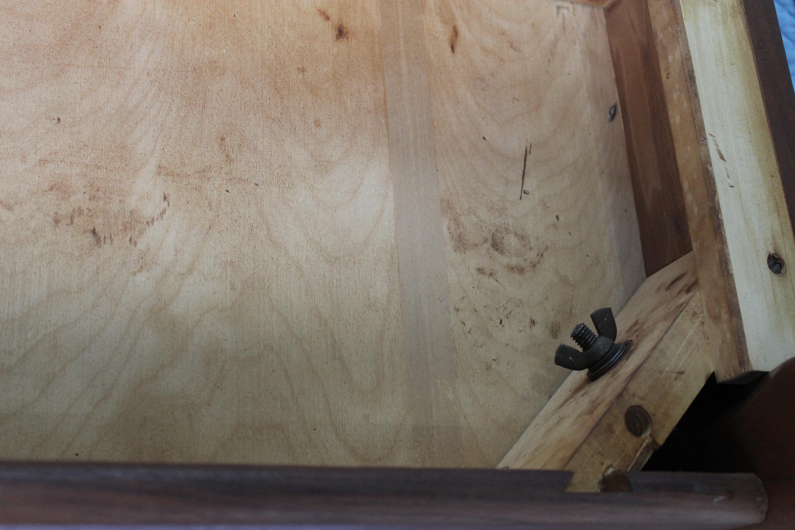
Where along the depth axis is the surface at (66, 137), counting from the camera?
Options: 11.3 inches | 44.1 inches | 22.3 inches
22.3 inches
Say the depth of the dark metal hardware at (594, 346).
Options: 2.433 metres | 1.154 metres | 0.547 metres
0.547 metres
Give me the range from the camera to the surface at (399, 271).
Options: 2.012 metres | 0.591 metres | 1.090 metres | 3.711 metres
0.591 metres
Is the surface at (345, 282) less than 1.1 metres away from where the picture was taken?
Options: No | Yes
Yes
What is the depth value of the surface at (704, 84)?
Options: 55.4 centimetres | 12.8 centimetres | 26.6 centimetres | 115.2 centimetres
55.4 centimetres
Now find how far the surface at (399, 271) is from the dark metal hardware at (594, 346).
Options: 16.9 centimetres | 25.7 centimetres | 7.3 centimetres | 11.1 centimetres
11.1 centimetres
